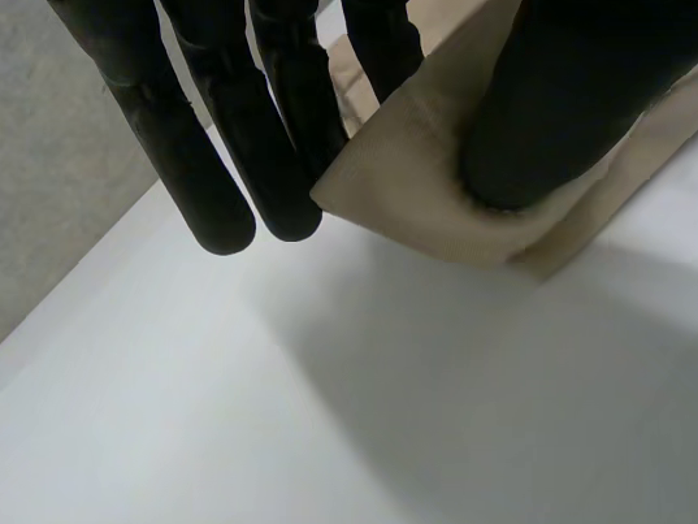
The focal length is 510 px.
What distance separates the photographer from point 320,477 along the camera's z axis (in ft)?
0.474

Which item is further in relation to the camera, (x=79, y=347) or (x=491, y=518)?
(x=79, y=347)

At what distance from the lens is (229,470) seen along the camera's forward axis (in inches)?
6.78

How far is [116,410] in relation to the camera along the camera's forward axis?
0.256m

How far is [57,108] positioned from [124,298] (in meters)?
0.261

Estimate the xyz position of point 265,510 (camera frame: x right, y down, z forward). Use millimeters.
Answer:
(-24, 72, 150)

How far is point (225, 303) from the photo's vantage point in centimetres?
25.3

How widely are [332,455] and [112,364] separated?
0.198 m

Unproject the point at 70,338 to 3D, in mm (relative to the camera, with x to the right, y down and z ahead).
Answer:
(-206, 57, 382)

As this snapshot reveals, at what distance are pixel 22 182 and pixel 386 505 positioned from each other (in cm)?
52.5

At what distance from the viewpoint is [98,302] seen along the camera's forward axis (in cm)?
40.0

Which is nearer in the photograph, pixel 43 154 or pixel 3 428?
pixel 3 428

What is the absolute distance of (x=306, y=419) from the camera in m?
0.164

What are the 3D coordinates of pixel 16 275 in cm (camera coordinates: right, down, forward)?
(-34.2, 1.3, 52.9)

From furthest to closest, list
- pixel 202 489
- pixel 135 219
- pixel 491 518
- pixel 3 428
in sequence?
pixel 135 219 → pixel 3 428 → pixel 202 489 → pixel 491 518

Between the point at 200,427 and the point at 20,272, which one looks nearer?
the point at 200,427

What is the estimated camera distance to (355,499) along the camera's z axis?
0.435 feet

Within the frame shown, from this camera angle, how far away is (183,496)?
0.179m

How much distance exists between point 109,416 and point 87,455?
0.063ft

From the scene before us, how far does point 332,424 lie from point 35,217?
19.37 inches

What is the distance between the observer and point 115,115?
52.5cm

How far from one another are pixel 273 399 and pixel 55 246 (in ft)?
1.504

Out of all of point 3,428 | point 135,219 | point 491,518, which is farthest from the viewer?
point 135,219
